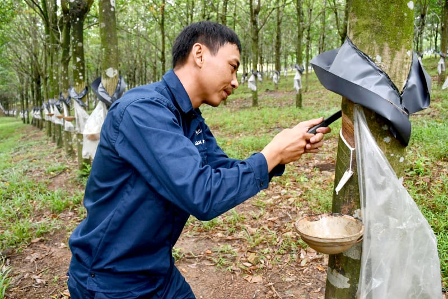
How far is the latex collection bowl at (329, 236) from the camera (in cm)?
165.3
